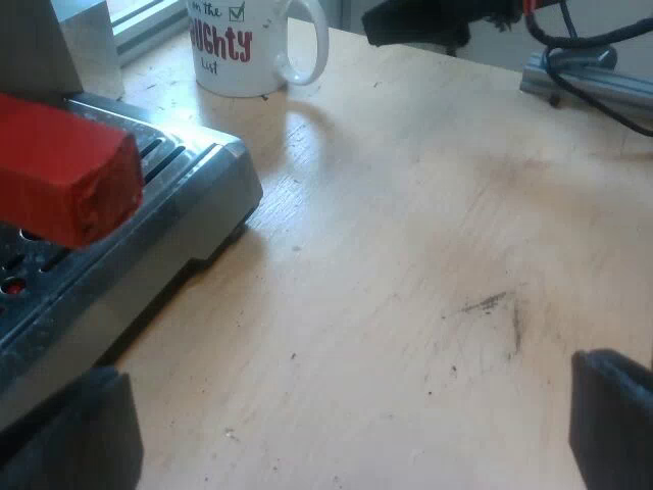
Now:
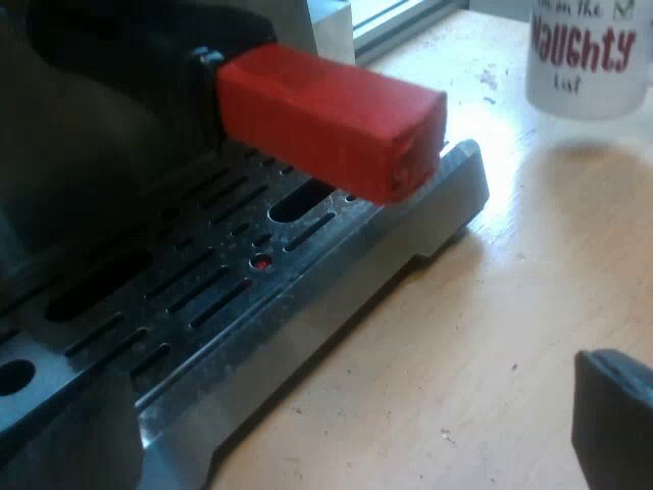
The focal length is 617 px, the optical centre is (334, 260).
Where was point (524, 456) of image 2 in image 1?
[304, 440]
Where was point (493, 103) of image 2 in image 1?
[265, 99]
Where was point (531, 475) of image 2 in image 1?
[309, 456]
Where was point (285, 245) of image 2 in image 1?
[41, 265]
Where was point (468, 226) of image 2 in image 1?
[246, 223]
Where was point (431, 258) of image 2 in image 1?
[209, 260]
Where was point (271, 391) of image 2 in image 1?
hidden
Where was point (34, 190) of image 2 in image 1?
out of view
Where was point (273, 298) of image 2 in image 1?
[30, 325]
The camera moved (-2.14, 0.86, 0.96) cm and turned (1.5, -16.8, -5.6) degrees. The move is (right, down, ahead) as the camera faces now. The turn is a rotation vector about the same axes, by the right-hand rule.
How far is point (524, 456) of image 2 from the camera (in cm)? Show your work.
Match in image 1: (304, 440)
Lens distortion: small
Without the rotation = (304, 440) rotated by (-1.5, 16.8, 5.6) degrees = (469, 468)
Shift in x = 469 - 524 = -55 px
Pixels from centre = 469 - 334 = 135 px
Depth = (focal length × move right - pixels from centre × move ahead) / shift = (617 × (-2.14) - 135 × 0.96) / (-55) = (-1320.38 - 129.6) / (-55) = -1449.98 / (-55) = 26.4 cm
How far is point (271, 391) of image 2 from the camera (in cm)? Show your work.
Match in image 1: hidden, so can't triangulate
Depth ≈ 27.7 cm
